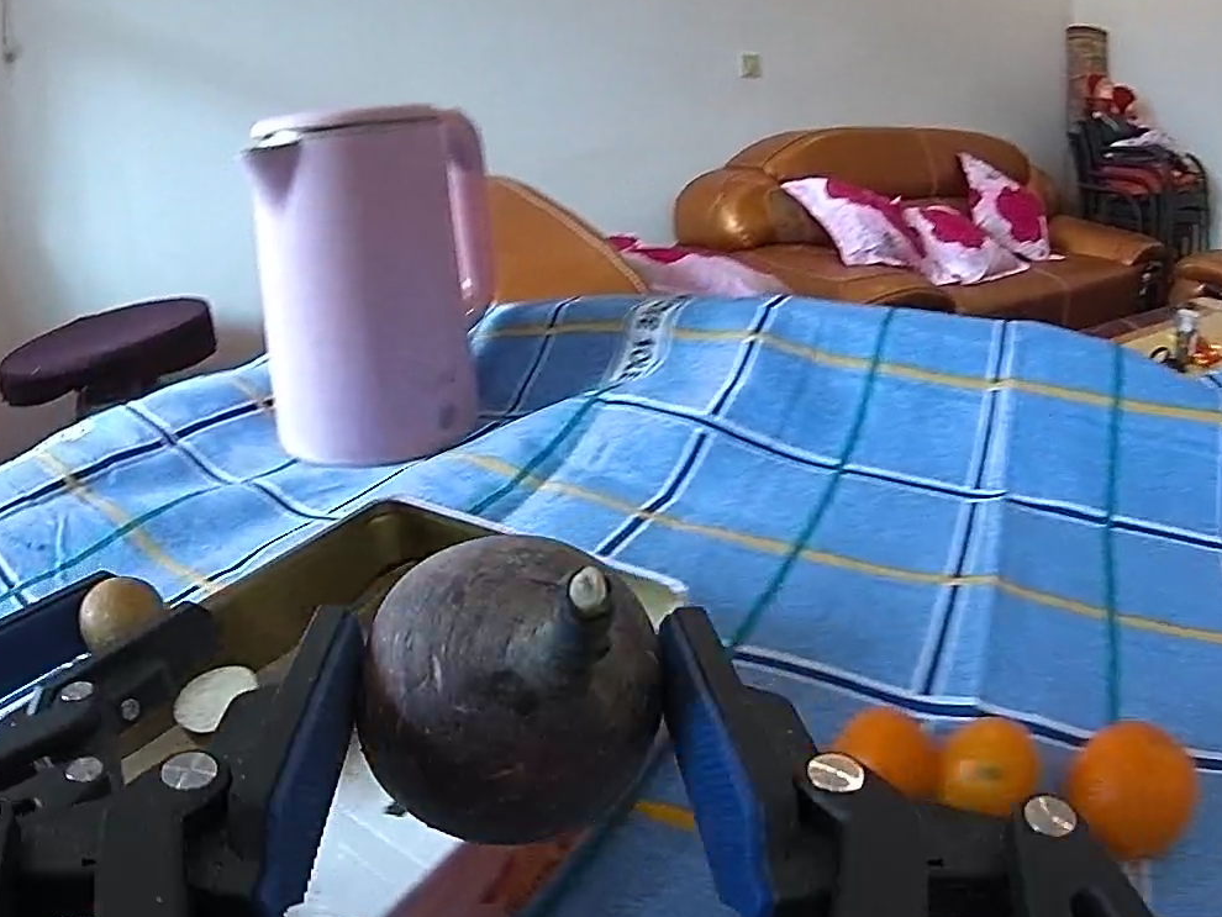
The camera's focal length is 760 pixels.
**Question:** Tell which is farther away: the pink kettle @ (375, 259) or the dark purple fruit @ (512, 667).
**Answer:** the pink kettle

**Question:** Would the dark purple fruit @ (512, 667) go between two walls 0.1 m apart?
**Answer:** yes

